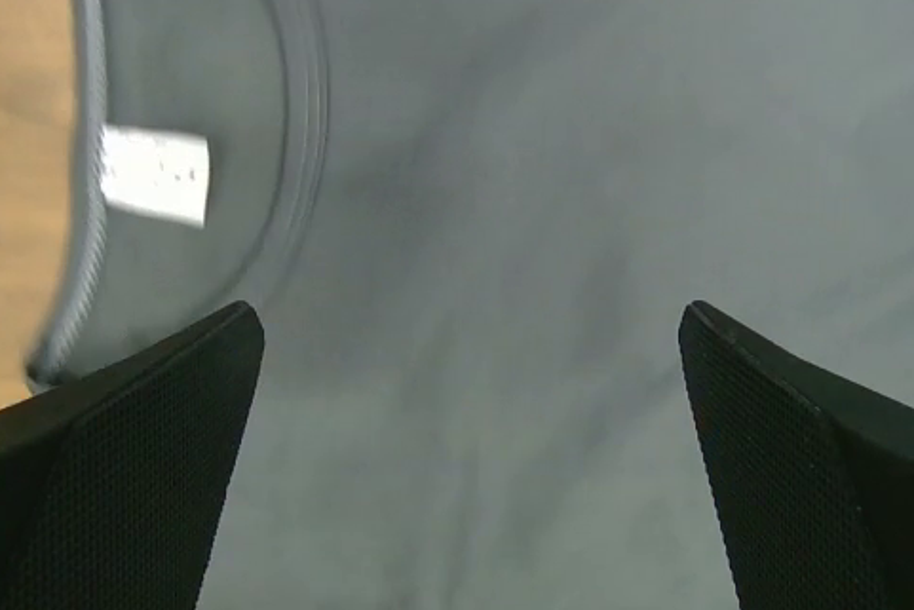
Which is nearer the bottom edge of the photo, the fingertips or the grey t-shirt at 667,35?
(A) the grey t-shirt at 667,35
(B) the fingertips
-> B
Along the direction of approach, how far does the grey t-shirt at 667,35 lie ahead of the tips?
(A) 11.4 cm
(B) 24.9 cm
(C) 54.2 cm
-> A
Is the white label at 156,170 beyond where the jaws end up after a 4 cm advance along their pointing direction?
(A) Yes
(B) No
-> A
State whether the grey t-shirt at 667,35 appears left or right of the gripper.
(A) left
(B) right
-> B
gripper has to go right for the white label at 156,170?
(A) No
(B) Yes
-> A
